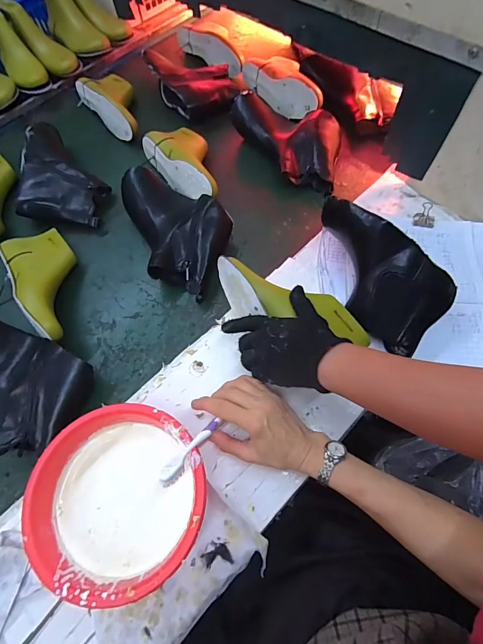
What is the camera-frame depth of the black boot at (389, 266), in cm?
49.3
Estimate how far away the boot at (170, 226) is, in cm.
62.3
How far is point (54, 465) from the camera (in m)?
0.369
